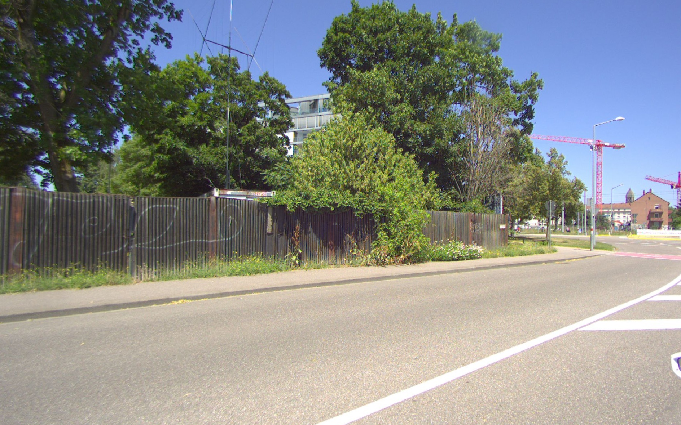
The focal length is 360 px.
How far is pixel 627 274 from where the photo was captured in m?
10.8

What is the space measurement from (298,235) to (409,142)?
11254mm

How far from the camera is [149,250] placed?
29.2 feet

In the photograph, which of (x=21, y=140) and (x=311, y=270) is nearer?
(x=311, y=270)

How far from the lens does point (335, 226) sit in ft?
40.6

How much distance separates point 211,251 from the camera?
976 centimetres

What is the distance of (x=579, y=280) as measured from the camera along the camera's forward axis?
9.76 meters

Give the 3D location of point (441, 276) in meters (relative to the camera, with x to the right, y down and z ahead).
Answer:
(2.91, 1.79, 10.23)

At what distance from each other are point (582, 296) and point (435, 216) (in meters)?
8.33

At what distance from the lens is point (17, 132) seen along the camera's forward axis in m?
15.4

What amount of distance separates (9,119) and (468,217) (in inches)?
764

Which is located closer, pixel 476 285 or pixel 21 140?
pixel 476 285

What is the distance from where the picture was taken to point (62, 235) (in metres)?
7.88

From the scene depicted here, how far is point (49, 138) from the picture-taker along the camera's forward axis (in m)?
13.7

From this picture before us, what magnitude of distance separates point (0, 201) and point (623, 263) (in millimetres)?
19587

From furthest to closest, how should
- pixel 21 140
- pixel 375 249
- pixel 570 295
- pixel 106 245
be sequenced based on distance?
1. pixel 21 140
2. pixel 375 249
3. pixel 106 245
4. pixel 570 295

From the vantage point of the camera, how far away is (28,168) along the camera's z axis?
18.9m

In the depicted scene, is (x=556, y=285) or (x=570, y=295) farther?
(x=556, y=285)

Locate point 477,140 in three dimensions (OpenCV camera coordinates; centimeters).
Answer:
(761, -385, 1970)

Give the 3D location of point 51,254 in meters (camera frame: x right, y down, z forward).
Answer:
(-6.30, 0.88, 7.79)

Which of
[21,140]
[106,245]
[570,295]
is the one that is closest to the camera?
[570,295]

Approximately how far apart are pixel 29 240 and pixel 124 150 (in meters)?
38.8

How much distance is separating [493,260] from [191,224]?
10.8 metres
